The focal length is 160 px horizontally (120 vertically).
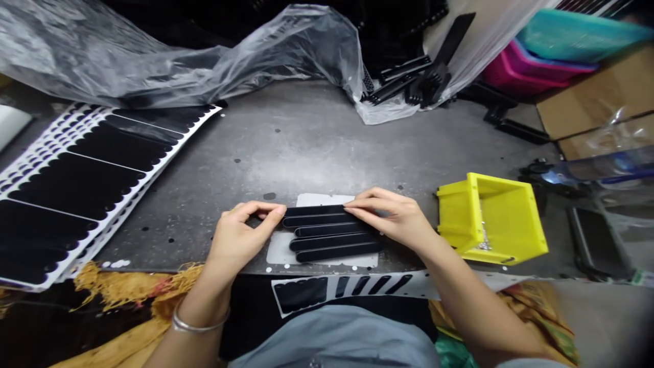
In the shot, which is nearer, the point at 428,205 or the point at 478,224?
the point at 478,224

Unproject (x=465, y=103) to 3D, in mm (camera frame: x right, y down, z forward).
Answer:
(395, -292, 442)

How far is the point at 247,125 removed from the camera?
32.8cm

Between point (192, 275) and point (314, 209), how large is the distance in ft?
0.66

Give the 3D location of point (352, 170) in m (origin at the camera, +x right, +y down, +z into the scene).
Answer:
(0.064, -0.039, 0.328)

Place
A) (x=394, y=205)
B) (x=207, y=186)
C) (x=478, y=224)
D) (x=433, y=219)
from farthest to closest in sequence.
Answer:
(x=433, y=219) > (x=207, y=186) > (x=478, y=224) > (x=394, y=205)

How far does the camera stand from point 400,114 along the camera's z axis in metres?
0.39

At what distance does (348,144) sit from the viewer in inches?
13.74

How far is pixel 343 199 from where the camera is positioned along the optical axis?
30.4 cm

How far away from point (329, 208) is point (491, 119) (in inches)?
21.01

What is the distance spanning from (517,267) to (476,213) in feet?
0.69

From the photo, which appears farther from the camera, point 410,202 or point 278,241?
point 278,241

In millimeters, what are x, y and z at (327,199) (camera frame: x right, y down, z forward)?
(13, 34, 299)

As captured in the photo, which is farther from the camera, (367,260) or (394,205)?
(367,260)

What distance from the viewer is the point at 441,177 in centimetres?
35.3

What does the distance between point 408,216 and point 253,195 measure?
0.25 m

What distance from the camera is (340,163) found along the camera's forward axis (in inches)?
12.97

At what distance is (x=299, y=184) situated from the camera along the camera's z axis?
0.30 meters

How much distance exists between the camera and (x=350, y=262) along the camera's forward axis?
0.878ft

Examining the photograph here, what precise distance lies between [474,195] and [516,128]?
38.0cm

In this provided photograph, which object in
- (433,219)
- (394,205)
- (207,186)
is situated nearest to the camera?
(394,205)

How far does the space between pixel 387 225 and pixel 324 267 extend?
0.462 feet

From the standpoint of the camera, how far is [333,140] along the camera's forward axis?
34.6cm
